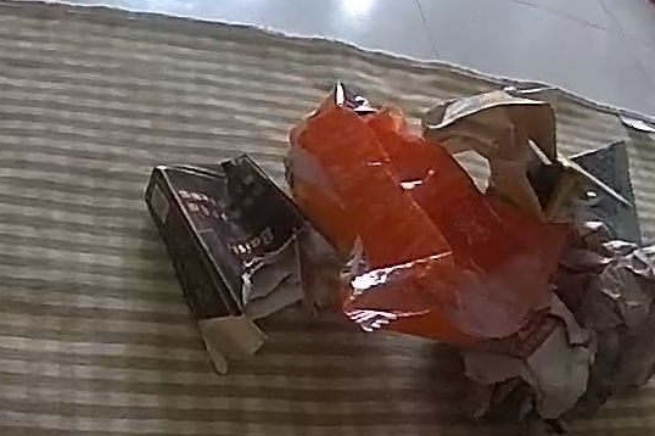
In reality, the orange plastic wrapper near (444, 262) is 0.105m wide.
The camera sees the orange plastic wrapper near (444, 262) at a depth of 0.232m.
